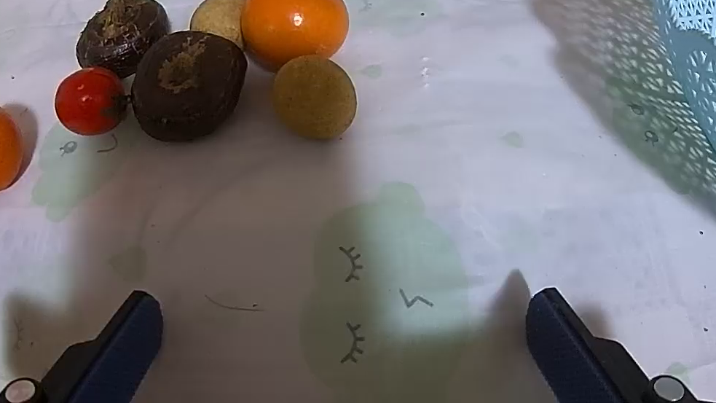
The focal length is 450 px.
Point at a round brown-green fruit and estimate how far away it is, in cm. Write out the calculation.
Position in the image: (314, 95)
Edges: (272, 97), (356, 97)
Size in pixels = 356 - 272 = 84 px
Real size: about 2.7 cm
Depth = focal length * real size / size in pixels = 450 * 2.7 / 84 = 14.5 cm
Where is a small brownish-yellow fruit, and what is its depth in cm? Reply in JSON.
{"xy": [217, 17], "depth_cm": 15.6}
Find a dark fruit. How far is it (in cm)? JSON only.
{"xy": [189, 82], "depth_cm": 13.8}
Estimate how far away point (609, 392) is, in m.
0.063
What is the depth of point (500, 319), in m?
0.109
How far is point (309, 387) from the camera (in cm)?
10.1
